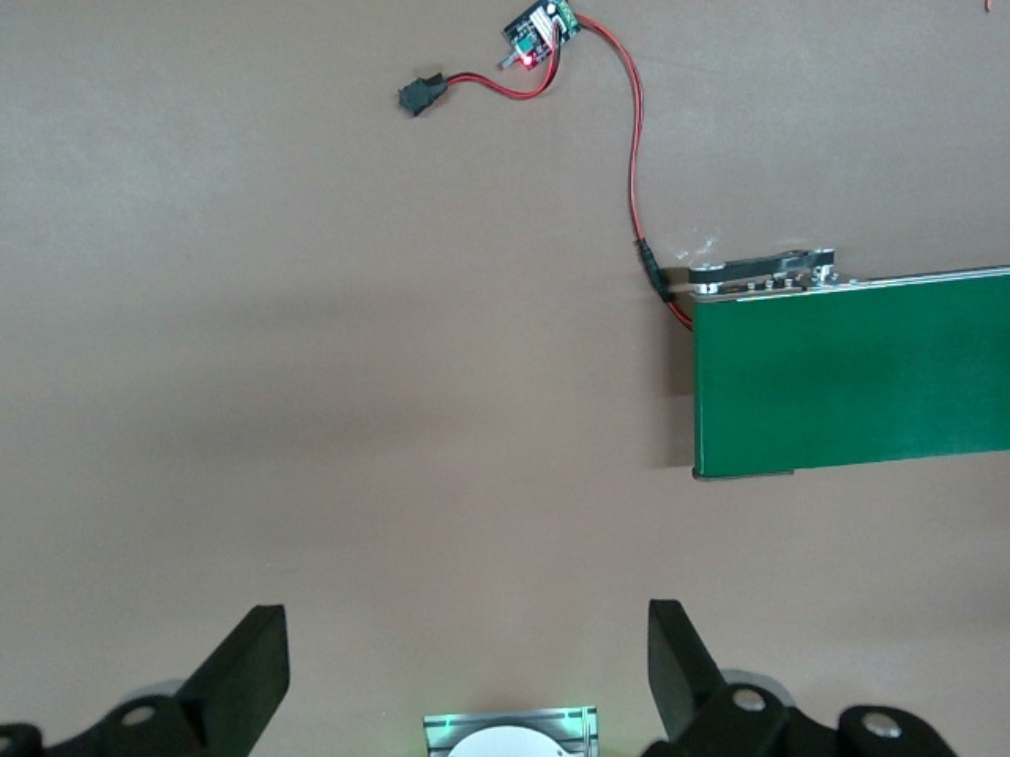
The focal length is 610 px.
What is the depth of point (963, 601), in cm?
63.4
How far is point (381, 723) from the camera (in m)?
0.691
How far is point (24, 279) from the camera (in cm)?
53.0
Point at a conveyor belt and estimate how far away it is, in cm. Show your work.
Location: (852, 380)
Edge pixels: (827, 249), (849, 464)
Apparent span = sqrt((849 - 827)^2 + (464 - 249)^2) = 216 px
Real span: about 17.8 cm
Depth = focal length * real span / apparent span = 610 * 17.8 / 216 = 50.3 cm
